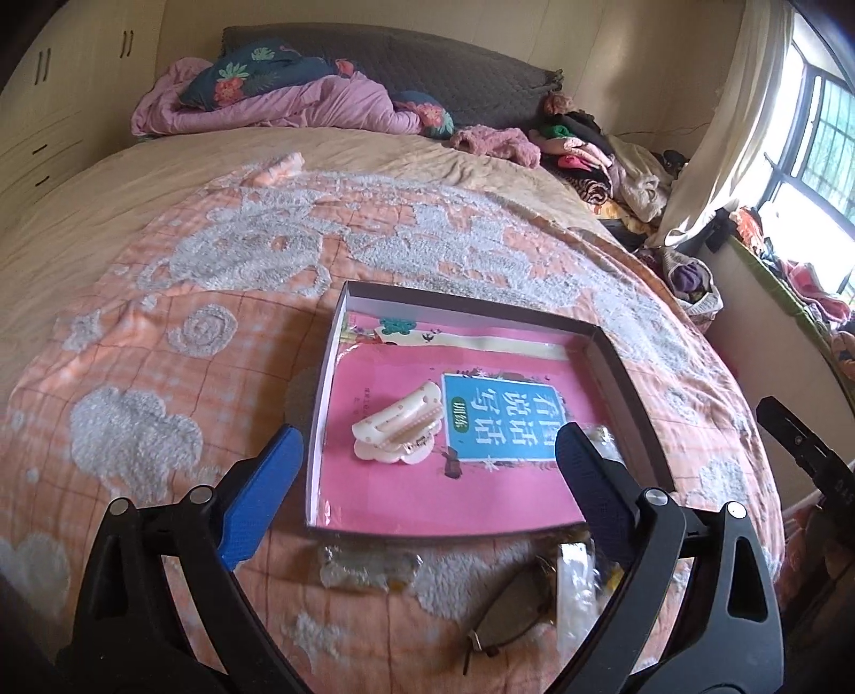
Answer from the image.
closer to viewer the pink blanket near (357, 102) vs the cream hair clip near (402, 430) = cream hair clip
